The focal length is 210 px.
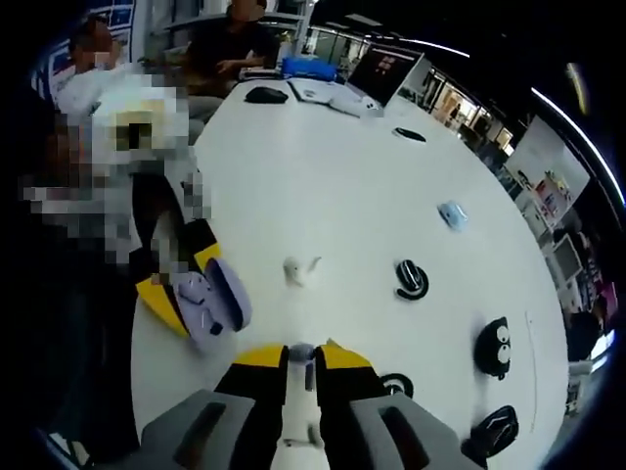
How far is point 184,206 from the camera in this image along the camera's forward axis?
0.124 meters

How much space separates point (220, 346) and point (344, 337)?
0.307 feet

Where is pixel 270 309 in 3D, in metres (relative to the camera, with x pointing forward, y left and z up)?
(0.150, 0.026, -0.047)

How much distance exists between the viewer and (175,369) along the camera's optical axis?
107 millimetres

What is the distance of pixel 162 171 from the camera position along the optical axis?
0.363 feet

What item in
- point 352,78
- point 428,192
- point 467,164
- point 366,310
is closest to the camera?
point 366,310

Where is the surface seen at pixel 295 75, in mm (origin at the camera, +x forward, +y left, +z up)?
(657, 40, 736)

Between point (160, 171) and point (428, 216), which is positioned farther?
point (428, 216)

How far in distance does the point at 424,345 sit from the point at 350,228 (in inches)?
5.51

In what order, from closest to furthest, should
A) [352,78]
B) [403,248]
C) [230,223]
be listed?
[230,223], [403,248], [352,78]

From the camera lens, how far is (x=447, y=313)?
0.580 feet

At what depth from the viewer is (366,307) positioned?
0.544 feet

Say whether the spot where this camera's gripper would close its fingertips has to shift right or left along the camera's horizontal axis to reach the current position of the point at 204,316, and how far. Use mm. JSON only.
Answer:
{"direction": "left", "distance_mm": 70}

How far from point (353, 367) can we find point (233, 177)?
22.3 cm

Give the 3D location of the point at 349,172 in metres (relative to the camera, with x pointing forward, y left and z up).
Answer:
(0.272, -0.062, 0.105)

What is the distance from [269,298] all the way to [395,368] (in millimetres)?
121

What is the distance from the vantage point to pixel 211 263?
0.381 ft

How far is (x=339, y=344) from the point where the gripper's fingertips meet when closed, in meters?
0.029

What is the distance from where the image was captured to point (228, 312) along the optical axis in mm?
109

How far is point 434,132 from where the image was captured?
629mm

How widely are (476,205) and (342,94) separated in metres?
0.508

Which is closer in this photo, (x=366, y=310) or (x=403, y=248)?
(x=366, y=310)

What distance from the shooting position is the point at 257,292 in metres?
0.156

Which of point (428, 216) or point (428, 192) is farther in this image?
point (428, 192)

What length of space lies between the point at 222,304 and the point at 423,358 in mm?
173

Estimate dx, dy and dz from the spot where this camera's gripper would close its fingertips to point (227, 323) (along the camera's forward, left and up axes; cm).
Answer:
(-2.0, 5.6, 1.2)

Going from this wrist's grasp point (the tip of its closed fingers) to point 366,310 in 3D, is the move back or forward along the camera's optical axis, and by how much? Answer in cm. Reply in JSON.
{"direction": "forward", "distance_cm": 3.7}
